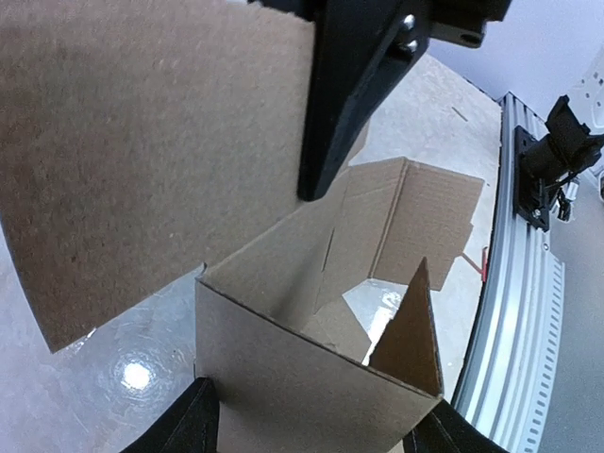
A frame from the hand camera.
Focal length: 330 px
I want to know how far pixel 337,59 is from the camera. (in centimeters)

about 7.7 cm

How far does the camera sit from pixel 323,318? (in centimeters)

about 25.2 cm

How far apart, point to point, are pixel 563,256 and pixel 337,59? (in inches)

about 18.6 in

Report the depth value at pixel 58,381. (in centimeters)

about 17.5 cm

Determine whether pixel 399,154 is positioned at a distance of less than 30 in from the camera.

yes

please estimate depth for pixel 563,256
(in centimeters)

about 37.1 cm

